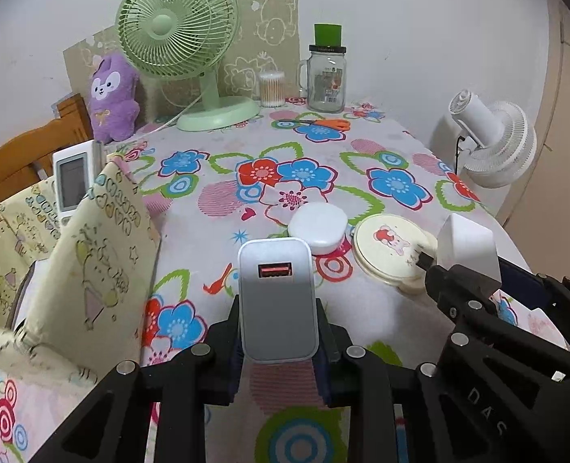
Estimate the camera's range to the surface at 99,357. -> 3.5 inches.
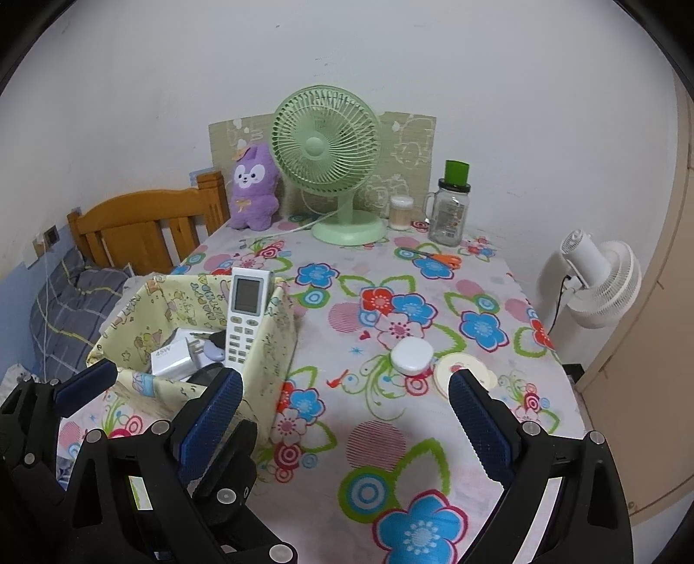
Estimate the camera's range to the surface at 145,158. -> 23.8 inches.
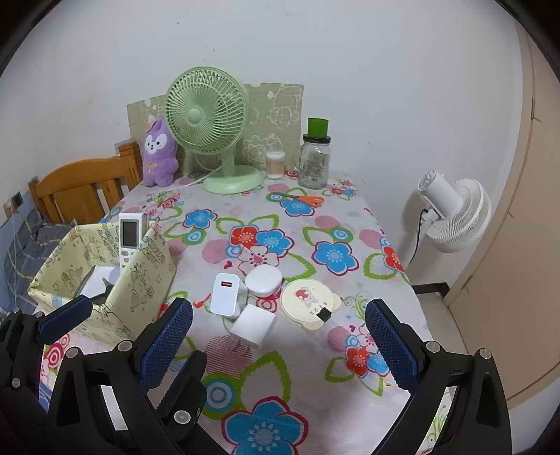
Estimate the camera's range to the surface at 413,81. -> 17.7 inches.
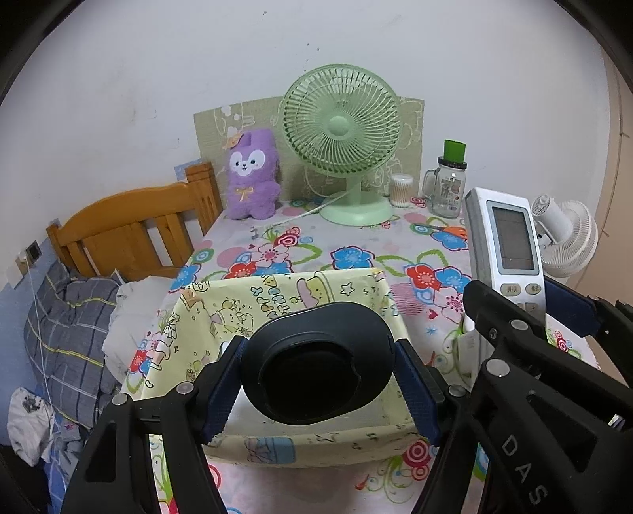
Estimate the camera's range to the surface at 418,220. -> 20.1 inches.
